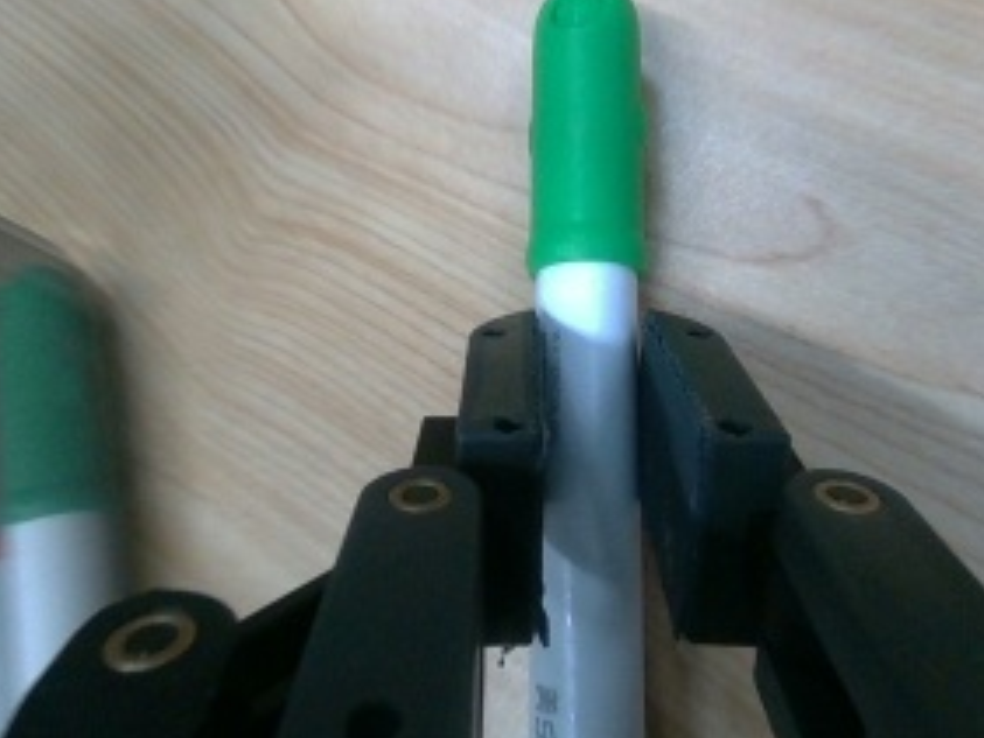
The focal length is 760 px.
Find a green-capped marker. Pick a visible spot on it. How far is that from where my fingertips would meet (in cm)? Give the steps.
Where the fingertips would meet: at (573, 390), depth ≈ 11.2 cm
Green-capped marker: at (586, 120), depth ≈ 9.8 cm
Ahead = object depth − fingertip depth = 9.8 − 11.2 = -1.4 cm
Right of the fingertips ≈ 0.1 cm
Down from the fingertips ≈ -3.6 cm
Straight-line distance = √(ahead² + right² + down²) = √((-1.4)² + 0.1² + (-3.6)²) = 3.9 cm
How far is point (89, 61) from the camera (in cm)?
16.7
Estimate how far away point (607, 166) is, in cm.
9.8
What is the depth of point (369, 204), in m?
0.139
